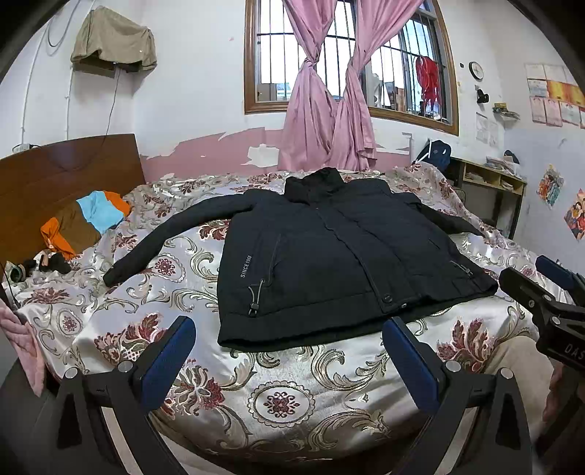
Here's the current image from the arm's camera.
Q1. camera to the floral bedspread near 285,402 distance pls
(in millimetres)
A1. About 234 millimetres.

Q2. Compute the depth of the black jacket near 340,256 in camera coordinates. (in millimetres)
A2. About 342 millimetres.

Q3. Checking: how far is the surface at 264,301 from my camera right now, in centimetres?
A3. About 29.3 centimetres.

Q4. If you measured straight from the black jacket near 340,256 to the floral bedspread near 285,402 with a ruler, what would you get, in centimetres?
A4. About 22.4 centimetres.

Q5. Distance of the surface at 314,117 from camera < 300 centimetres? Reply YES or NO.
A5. YES.

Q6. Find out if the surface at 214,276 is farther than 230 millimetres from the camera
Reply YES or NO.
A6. YES.

